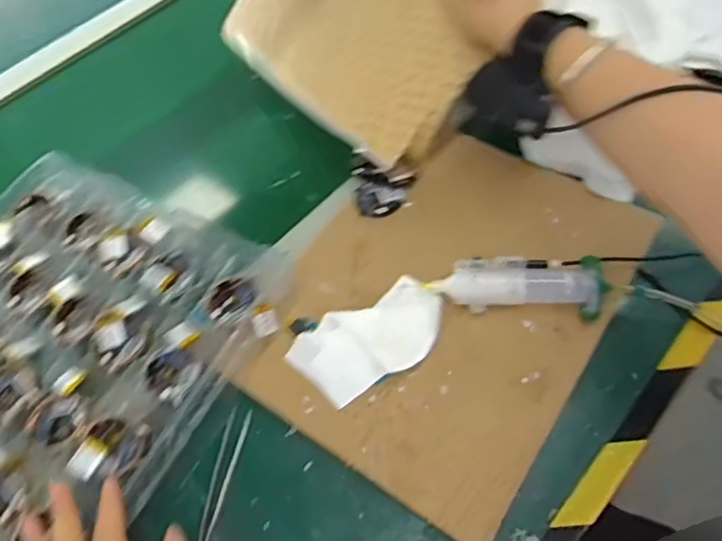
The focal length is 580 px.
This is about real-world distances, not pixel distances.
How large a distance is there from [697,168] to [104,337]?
17.58 inches

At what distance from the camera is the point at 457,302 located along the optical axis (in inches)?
18.64

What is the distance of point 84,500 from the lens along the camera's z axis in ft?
1.315

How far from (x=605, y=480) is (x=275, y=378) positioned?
0.834 feet

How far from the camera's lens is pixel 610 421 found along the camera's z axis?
445 millimetres

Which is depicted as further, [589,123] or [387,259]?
[387,259]

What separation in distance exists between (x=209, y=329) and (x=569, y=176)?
0.352m

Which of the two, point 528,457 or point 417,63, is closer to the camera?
point 528,457

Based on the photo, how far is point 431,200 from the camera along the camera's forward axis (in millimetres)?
534

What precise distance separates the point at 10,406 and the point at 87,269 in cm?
12.6

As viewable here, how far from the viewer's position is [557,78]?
42.4 cm

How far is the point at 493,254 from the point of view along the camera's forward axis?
51.8 centimetres

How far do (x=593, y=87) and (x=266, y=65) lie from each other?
32.3 centimetres

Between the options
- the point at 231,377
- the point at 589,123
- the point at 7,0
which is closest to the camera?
the point at 589,123

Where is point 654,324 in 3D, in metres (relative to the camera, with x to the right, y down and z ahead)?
(0.245, 0.045, 0.481)

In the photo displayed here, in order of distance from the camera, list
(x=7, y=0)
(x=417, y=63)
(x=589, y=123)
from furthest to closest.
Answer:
(x=7, y=0) → (x=417, y=63) → (x=589, y=123)

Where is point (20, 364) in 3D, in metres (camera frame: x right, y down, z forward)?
(-0.276, 0.076, 0.467)

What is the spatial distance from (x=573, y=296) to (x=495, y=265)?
0.064 metres

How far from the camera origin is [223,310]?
46.7 cm

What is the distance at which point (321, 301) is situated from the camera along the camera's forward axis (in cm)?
49.0

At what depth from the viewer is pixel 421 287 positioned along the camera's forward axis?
1.566 feet

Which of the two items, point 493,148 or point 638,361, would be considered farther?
point 493,148

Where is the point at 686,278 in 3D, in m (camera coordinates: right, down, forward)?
(0.273, 0.007, 0.482)
